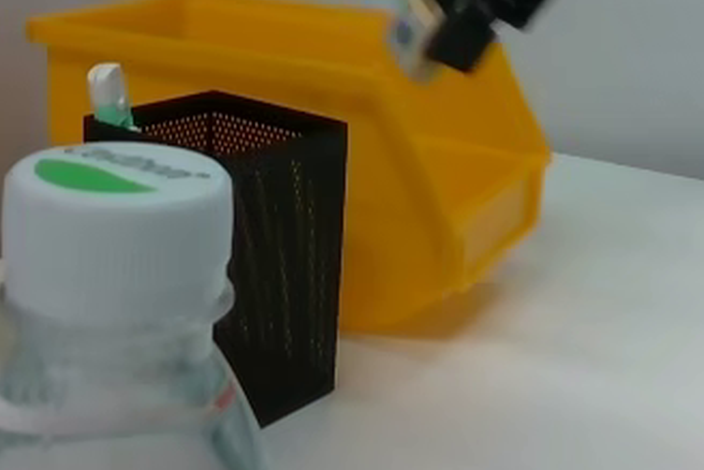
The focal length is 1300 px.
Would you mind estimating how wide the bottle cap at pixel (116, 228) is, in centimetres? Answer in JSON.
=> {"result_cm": 3.1}
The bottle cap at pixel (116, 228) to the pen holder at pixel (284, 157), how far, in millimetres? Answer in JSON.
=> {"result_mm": 289}
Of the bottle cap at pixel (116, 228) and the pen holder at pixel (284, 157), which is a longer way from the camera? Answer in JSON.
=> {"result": "pen holder"}
